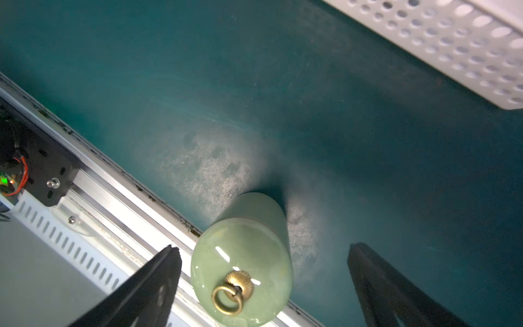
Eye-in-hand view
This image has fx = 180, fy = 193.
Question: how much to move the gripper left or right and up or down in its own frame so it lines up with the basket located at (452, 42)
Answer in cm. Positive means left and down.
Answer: (-16.6, -9.9)

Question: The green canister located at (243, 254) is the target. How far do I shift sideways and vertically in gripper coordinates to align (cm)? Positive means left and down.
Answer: (1.8, 2.7)

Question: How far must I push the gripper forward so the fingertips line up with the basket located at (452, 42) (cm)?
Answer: 12.8

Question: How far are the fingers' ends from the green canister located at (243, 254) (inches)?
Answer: 1.6

